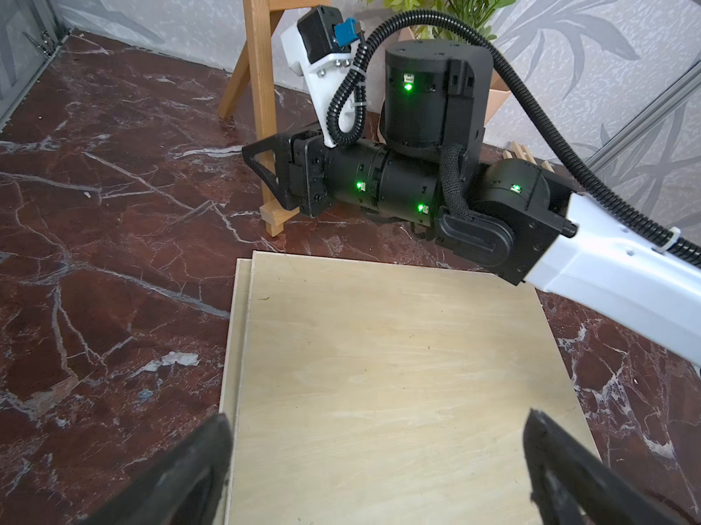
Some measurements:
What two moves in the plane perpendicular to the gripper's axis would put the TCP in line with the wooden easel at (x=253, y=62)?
left: 12.0 cm, up: 12.0 cm
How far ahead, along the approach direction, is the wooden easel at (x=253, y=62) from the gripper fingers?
~27.8 cm
